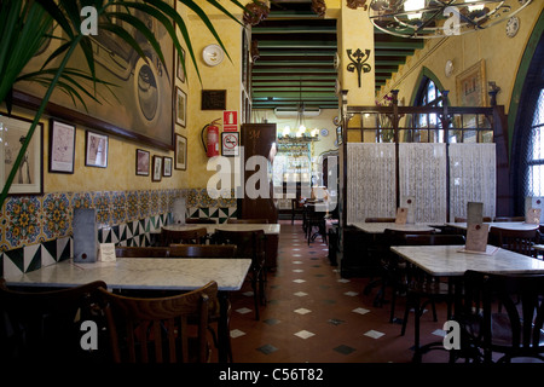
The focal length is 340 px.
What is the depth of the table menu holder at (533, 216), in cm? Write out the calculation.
Edge pixels: (533, 208), (533, 224)
Real size ~ 20.9 cm
Size in pixels = 224 - 208 = 16 px
Depth = focal length * real size / size in pixels = 340 * 20.9 / 16 = 444.1 cm
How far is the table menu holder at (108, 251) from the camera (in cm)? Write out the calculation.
Edge pixels: (107, 242), (107, 262)
Real size ~ 14.0 cm
Size in pixels = 262 - 242 = 20 px
Depth = focal length * real size / size in pixels = 340 * 14.0 / 20 = 238.0 cm
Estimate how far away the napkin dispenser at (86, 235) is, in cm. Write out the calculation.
Edge pixels: (85, 207), (84, 263)
Real size ~ 38.5 cm
Size in pixels = sqrt((85 - 84)**2 + (263 - 207)**2) = 56 px
Depth = focal length * real size / size in pixels = 340 * 38.5 / 56 = 233.8 cm
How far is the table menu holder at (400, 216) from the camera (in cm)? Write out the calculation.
Edge pixels: (401, 207), (401, 224)
Real size ~ 23.1 cm
Size in pixels = 224 - 207 = 17 px
Depth = focal length * real size / size in pixels = 340 * 23.1 / 17 = 462.0 cm
